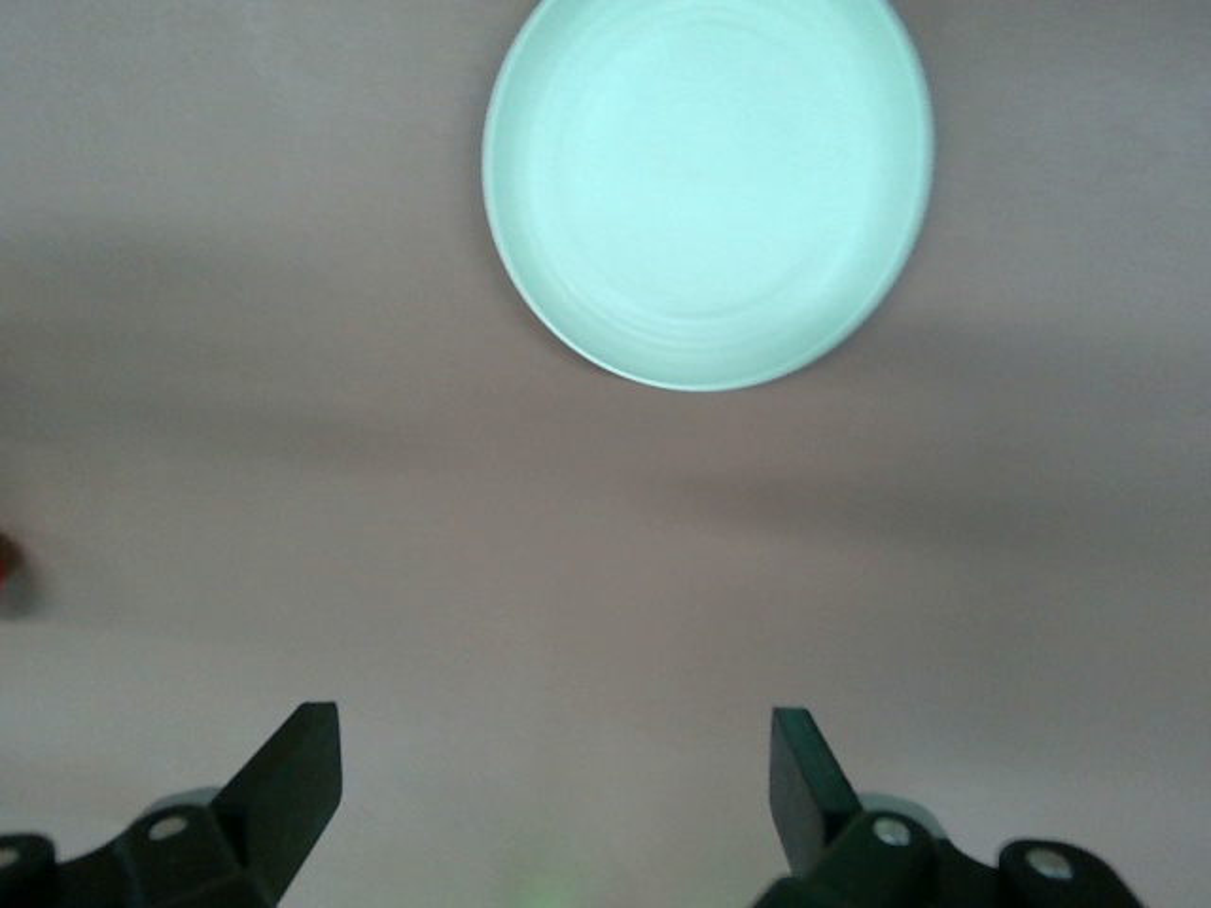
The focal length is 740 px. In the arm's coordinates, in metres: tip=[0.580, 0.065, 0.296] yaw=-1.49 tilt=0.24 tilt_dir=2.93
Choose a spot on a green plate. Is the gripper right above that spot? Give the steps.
Green plate: at (708, 165)
Going straight down, the gripper lands at: (620, 388)
Offset right in the picture ≈ 0.049 m
Offset up in the picture ≈ 0.126 m
Picture right, in the arm's axes = (cos(yaw), sin(yaw)) = (cos(-1.49), sin(-1.49)) = (0.081, -0.997)
Picture up, in the arm's axes = (-sin(yaw), cos(yaw)) = (0.997, 0.081)
Move = offset right · picture right + offset up · picture up = 0.049 · (0.081, -0.997) + 0.126 · (0.997, 0.081) = (0.130, -0.039) m
Goal = tip + move = (0.580, 0.065) + (0.130, -0.039) = (0.710, 0.026) m
Distance to move = √(0.130² + (-0.039)²) = 0.136 m
Lined up (within 0.02 m)? 0.136 ≥ 0.02, so no
